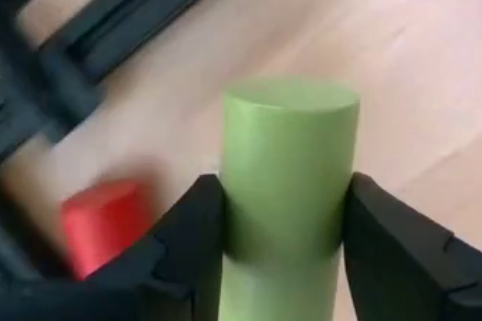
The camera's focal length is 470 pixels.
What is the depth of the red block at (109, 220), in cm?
17.1
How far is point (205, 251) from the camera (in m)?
0.08
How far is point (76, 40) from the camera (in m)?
0.15
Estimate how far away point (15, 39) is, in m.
0.15
